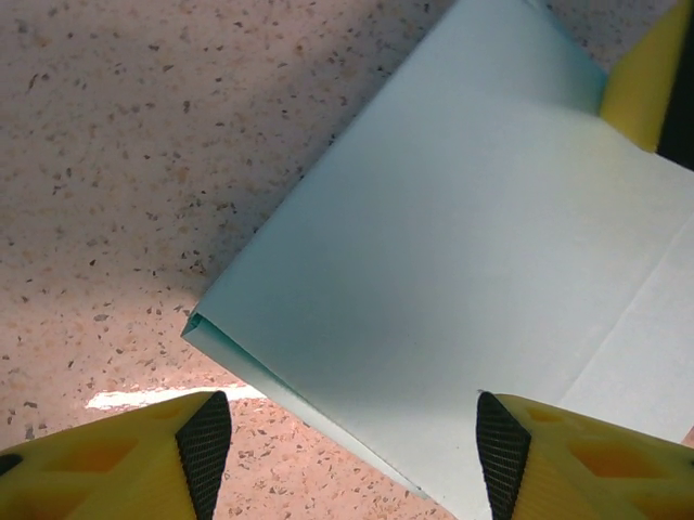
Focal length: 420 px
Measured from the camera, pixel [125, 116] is 5.8 in away.
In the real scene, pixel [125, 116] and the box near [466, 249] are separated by 4.9 in, point to point.
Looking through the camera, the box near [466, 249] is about 5.2 in away.
